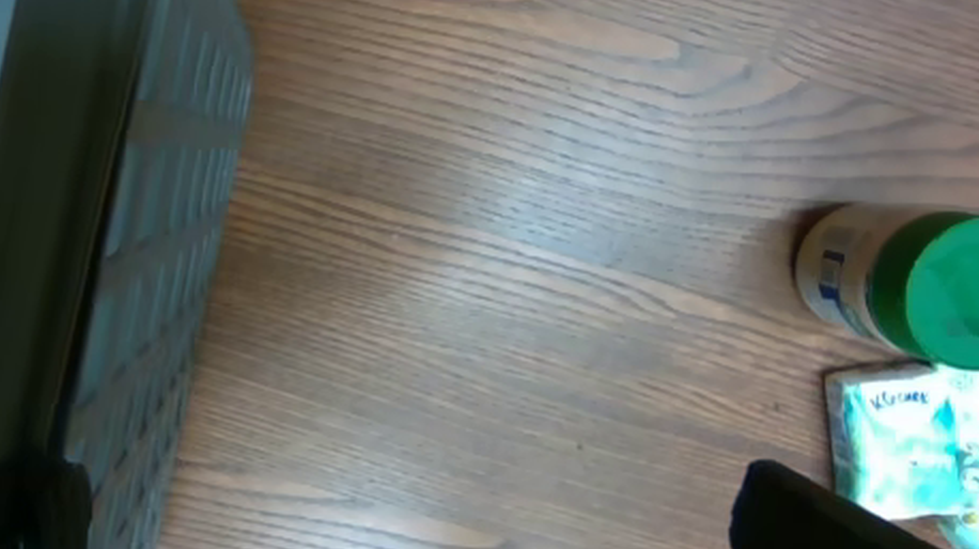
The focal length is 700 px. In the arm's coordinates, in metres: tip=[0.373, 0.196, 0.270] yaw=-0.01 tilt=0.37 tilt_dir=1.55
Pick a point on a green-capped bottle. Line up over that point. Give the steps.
Green-capped bottle: at (943, 285)
Spot straight below the gripper: (397, 259)
Gap right in the image ≈ 0.227 m
Gap up in the image ≈ 0.003 m
Image right, in the arm's axes = (cos(yaw), sin(yaw)) = (cos(-0.01), sin(-0.01)) = (1.000, -0.010)
Image up, in the arm's axes = (-sin(yaw), cos(yaw)) = (0.010, 1.000)
Move = gap right × image right + gap up × image up = 0.227 × (1.000, -0.010) + 0.003 × (0.010, 1.000) = (0.227, 0.001) m
New position = tip + move = (0.373, 0.196) + (0.227, 0.001) = (0.600, 0.197) m
Length of the move = √(0.227² + 0.001²) = 0.227 m
Lined up already (within 0.02 m)? 0.227 ≥ 0.02, so no
